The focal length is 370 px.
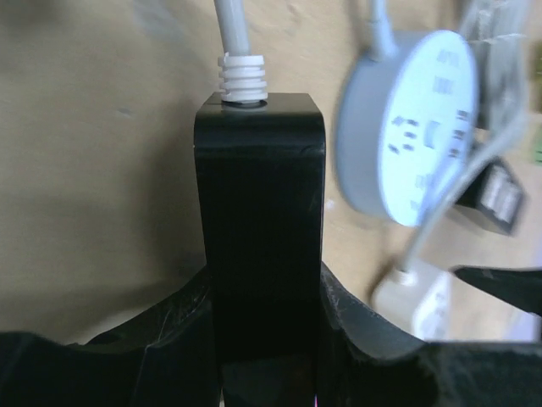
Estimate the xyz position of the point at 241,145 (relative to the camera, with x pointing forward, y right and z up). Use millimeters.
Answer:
(79, -6, 13)

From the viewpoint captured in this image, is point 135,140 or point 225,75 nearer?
point 225,75

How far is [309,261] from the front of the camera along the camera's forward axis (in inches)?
3.59

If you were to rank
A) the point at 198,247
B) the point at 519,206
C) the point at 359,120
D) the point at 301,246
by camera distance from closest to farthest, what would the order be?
the point at 301,246 < the point at 198,247 < the point at 359,120 < the point at 519,206

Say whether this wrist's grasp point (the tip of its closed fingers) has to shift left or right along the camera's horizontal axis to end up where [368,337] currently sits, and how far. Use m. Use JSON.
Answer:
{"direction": "right", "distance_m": 0.019}

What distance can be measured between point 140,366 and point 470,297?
529 mm

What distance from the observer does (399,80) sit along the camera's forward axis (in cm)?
17.0

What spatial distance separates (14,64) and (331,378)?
11.1cm

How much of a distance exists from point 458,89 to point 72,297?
0.743 ft

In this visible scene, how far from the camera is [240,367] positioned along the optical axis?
4.07 inches

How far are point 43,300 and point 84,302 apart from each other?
1.2 cm

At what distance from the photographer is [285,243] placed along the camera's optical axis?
0.09 m

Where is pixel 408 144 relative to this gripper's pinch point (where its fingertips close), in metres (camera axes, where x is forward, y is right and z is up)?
(0.042, 0.073, 0.058)

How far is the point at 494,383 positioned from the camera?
3.0 centimetres

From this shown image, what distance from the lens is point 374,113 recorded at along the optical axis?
0.563ft

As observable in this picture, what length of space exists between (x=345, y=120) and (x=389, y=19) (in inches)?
2.89

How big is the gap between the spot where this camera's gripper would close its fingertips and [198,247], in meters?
0.03

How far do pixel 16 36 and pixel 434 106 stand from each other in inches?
7.42

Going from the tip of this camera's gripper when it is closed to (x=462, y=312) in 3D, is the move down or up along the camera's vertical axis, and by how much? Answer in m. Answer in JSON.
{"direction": "down", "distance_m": 0.120}

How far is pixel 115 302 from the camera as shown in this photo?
13.3cm

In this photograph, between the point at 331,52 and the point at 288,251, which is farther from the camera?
the point at 331,52

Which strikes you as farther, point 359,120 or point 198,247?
point 359,120

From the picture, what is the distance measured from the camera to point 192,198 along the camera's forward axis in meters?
0.14

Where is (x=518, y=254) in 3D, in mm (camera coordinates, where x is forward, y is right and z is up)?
(643, 458, -95)

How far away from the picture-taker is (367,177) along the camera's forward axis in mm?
182

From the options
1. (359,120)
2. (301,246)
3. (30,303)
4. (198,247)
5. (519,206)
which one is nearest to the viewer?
(301,246)

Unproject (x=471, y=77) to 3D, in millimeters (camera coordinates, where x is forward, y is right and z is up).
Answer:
(224, 128, 80)
